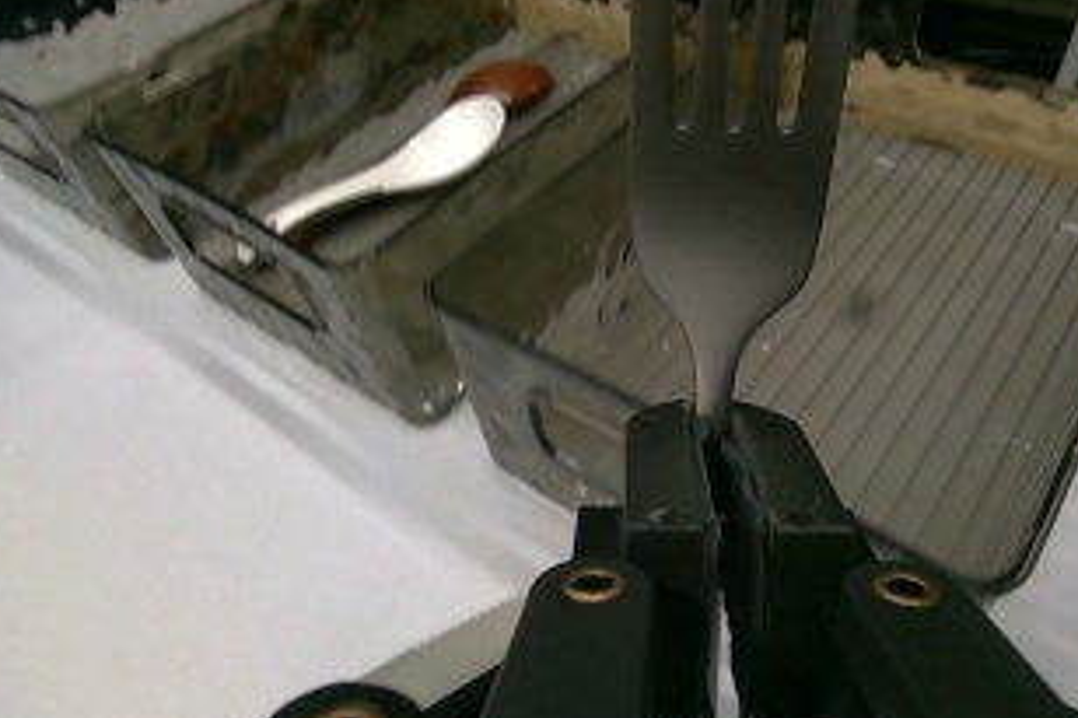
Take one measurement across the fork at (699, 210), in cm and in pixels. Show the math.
Physical span ≈ 2.1 cm
Edge pixels: (631, 210), (824, 210)
Apparent span = 824 - 631 = 193 px
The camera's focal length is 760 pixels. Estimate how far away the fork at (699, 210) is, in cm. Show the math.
Distance = focal length · physical span / apparent span = 760 · 2.1 / 193 = 8.3 cm
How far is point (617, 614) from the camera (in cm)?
6.4
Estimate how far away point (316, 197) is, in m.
0.337
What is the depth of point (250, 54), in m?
0.337
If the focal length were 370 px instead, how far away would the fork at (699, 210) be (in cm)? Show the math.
Distance = focal length · physical span / apparent span = 370 · 2.1 / 193 = 4.0 cm
